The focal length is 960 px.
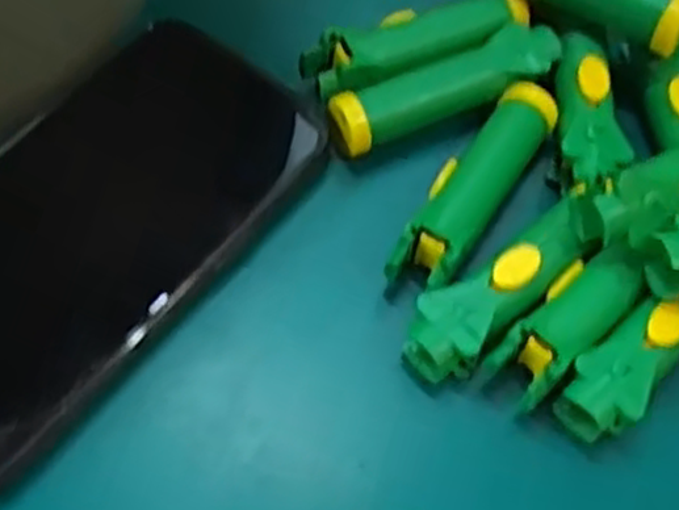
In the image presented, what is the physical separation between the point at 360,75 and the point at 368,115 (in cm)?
1.4

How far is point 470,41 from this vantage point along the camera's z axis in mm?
326

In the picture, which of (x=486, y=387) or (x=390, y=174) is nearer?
(x=486, y=387)

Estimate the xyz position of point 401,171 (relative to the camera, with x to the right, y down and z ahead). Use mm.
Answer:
(21, -28, 321)

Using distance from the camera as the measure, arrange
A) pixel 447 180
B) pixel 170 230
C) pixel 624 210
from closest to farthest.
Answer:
1. pixel 624 210
2. pixel 447 180
3. pixel 170 230

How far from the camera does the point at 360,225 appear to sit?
31.0 cm

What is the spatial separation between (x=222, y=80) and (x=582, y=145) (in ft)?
0.41

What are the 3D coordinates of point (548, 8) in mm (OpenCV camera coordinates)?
(73, -86, 338)

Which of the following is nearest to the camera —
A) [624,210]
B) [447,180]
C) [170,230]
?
[624,210]

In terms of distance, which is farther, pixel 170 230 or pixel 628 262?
pixel 170 230

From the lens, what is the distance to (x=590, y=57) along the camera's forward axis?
0.32 meters

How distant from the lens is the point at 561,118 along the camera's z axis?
0.32 meters

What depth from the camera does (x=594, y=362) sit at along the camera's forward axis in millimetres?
271

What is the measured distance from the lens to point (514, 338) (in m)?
0.27

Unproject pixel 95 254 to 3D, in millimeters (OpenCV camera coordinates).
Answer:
(-83, 0, 323)

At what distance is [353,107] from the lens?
0.31 metres

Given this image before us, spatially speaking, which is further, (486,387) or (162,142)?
(162,142)

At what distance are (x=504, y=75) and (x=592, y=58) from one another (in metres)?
0.03

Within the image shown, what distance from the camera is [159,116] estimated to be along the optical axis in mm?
326

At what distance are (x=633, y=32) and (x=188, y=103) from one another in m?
0.15

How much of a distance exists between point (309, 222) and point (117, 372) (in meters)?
0.08

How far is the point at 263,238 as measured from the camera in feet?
0.99

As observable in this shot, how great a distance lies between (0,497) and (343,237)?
12.8 centimetres
